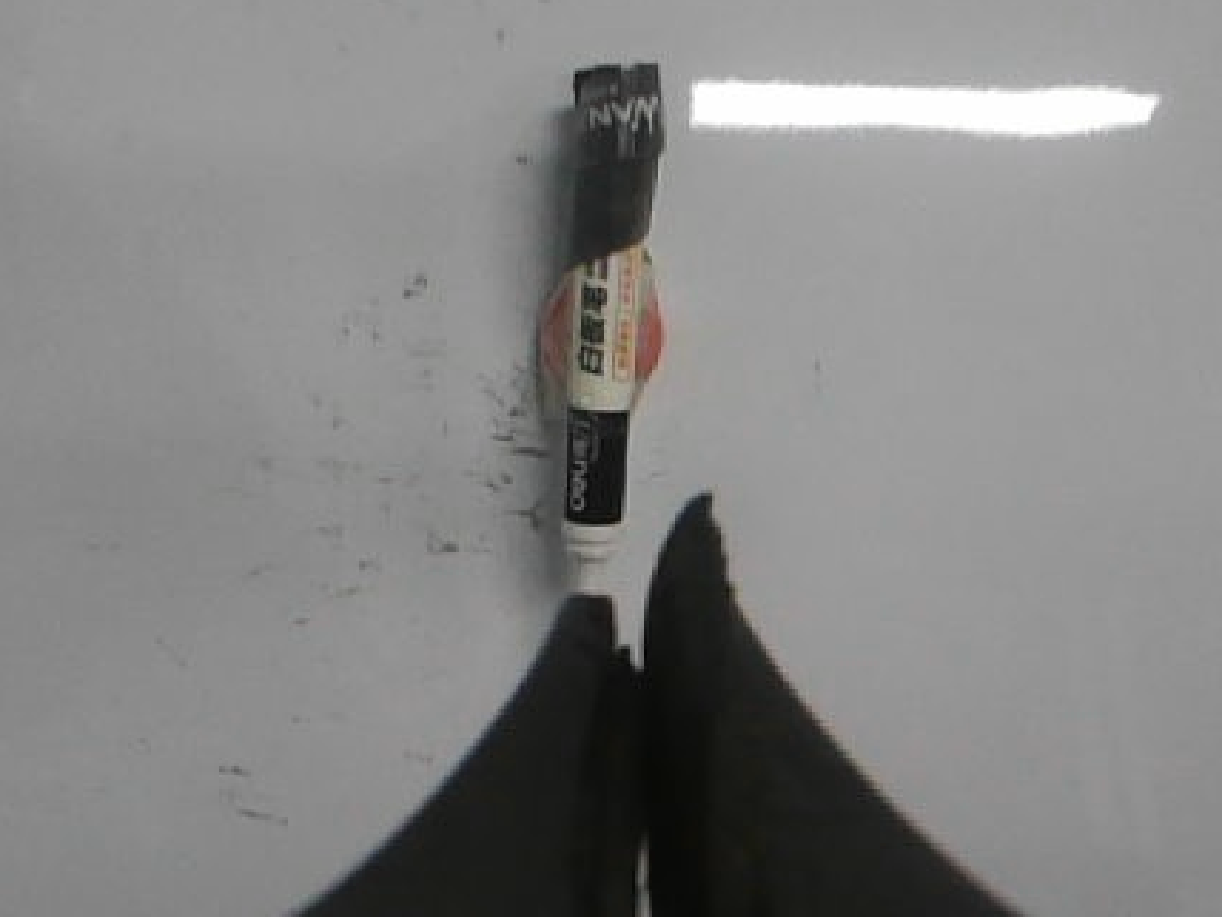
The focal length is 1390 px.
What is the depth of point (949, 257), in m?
0.348
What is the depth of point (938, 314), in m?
0.350
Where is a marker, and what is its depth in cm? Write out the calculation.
Location: (605, 297)
Opposite edges: (600, 571), (607, 67)
Size in the image = √((607 − 600)² + (571 − 67)²) = 504 px
Physical size ≈ 11.8 cm
Distance from the camera = focal length × physical size / size in the image = 1390 × 11.8 / 504 = 32.5 cm
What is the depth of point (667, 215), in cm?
34.3
